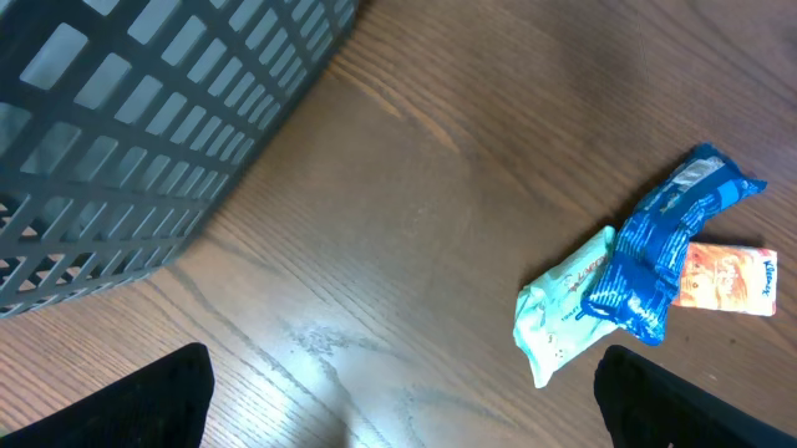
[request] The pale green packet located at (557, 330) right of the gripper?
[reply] Yes
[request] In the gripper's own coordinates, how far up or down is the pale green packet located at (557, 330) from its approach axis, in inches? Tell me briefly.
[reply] The gripper should go 5.8in down.
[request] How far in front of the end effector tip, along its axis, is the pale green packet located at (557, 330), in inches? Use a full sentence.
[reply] The forward offset of the pale green packet located at (557, 330) from the gripper's fingertips along the gripper's pointing direction is 7.2in.
